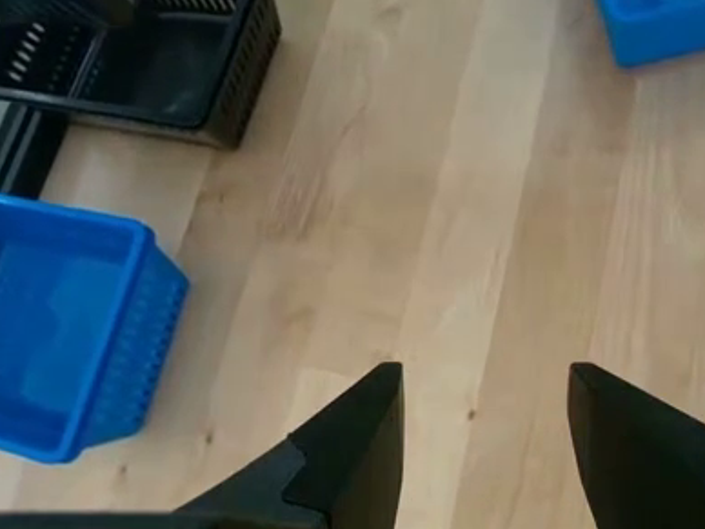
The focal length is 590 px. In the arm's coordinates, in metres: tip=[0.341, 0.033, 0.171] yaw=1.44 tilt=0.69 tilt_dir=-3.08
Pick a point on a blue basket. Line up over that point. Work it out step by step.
Blue basket: pixel (13, 313)
Spot straight below the gripper: (517, 449)
Offset right in the picture ≈ -0.287 m
Offset up in the picture ≈ 0.079 m
Picture right, in the arm's axes = (cos(yaw), sin(yaw)) = (cos(1.44), sin(1.44)) = (0.130, 0.991)
Picture up, in the arm's axes = (-sin(yaw), cos(yaw)) = (-0.991, 0.130)
Move = offset right × picture right + offset up × picture up = -0.287 × (0.130, 0.991) + 0.079 × (-0.991, 0.130) = (-0.116, -0.274) m
New position = tip + move = (0.341, 0.033) + (-0.116, -0.274) = (0.225, -0.241) m
Length of the move = √((-0.116)² + (-0.274)²) = 0.298 m
Already lined up (within 0.02 m)? 0.298 ≥ 0.02, so no
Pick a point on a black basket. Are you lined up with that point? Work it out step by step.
Black basket: pixel (162, 77)
Spot straight below the gripper: (517, 449)
Offset right in the picture ≈ -0.208 m
Offset up in the picture ≈ 0.228 m
Picture right, in the arm's axes = (cos(yaw), sin(yaw)) = (cos(1.44), sin(1.44)) = (0.130, 0.991)
Picture up, in the arm's axes = (-sin(yaw), cos(yaw)) = (-0.991, 0.130)
Move = offset right × picture right + offset up × picture up = -0.208 × (0.130, 0.991) + 0.228 × (-0.991, 0.130) = (-0.253, -0.176) m
New position = tip + move = (0.341, 0.033) + (-0.253, -0.176) = (0.088, -0.143) m
Length of the move = √((-0.253)² + (-0.176)²) = 0.308 m
Lined up (within 0.02 m)? 0.308 ≥ 0.02, so no
